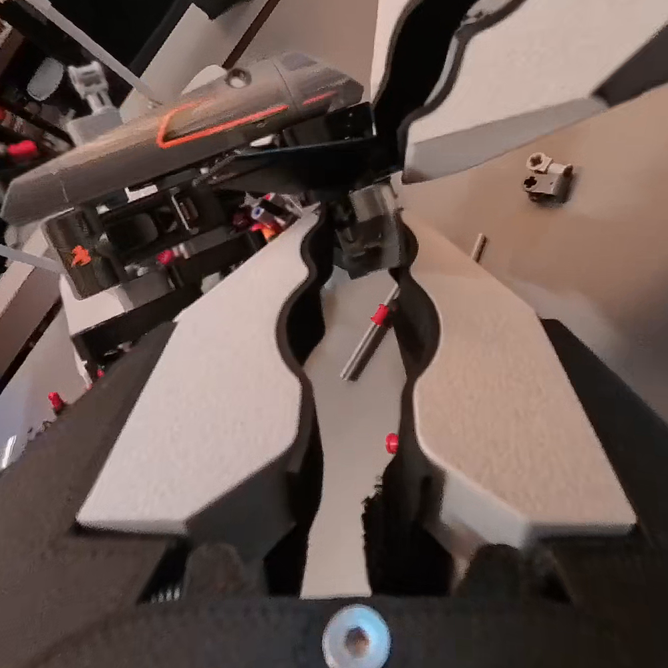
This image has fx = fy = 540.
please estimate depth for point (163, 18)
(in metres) 1.010 metres
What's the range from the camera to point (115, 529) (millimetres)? 68 millimetres
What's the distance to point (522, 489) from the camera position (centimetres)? 6.8 centimetres
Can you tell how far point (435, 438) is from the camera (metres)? 0.075 metres
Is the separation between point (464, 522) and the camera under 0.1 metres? yes
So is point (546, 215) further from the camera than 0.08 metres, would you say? yes
